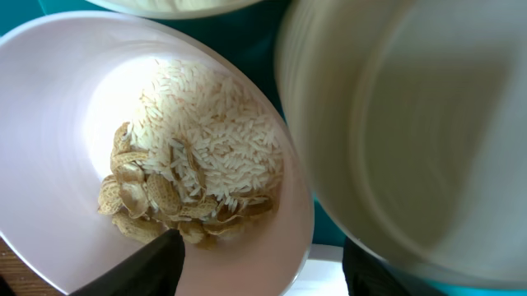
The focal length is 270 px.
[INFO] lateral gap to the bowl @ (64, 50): Left by 6.4 centimeters
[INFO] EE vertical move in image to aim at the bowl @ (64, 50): Up
